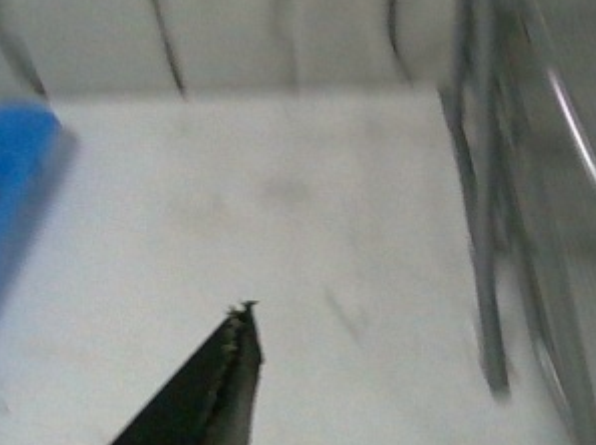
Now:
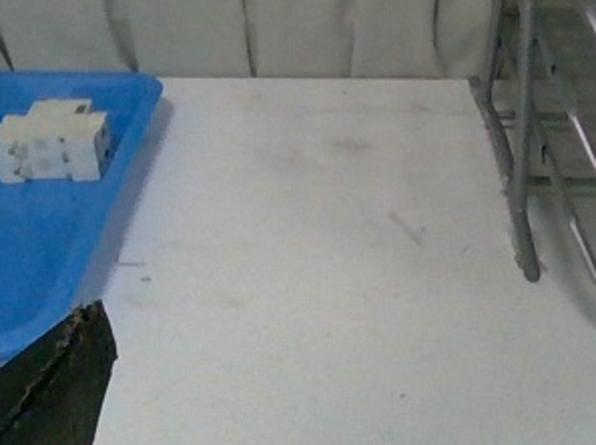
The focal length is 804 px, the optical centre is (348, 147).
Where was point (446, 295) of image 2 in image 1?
[384, 422]
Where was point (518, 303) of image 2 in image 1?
[478, 434]
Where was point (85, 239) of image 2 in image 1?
out of view
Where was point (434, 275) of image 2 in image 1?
[371, 390]
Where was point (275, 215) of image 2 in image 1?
[180, 300]
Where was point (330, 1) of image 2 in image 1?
[261, 5]
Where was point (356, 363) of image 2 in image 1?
out of view
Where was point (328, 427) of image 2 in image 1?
out of view
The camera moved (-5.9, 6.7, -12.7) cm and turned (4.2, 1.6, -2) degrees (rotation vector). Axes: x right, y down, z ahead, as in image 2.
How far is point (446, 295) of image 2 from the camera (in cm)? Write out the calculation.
Match in image 1: (384, 422)
Lens distortion: small
Without the rotation = (384, 422) rotated by (-4.2, -1.6, 2) degrees = (351, 490)
Parallax in y = 490 − 295 = 195 px
Pixels from centre = 490 − 147 = 343 px
Depth = (focal length × move down − pixels from centre × move ahead) / parallax = (804 × 6.7 − 343 × (-12.7)) / 195 = (5386.8 − (-4356.1)) / 195 = 9742.9 / 195 = 50.0 cm
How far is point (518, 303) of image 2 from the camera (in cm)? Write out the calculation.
Match in image 1: (478, 434)
Lens distortion: small
Without the rotation = (478, 434) rotated by (-4.2, -1.6, 2) degrees = (447, 505)
Parallax in y = 505 − 303 = 202 px
Pixels from centre = 505 − 147 = 358 px
Depth = (focal length × move down − pixels from centre × move ahead) / parallax = (804 × 6.7 − 358 × (-12.7)) / 202 = (5386.8 − (-4546.6)) / 202 = 9933.4 / 202 = 49.2 cm
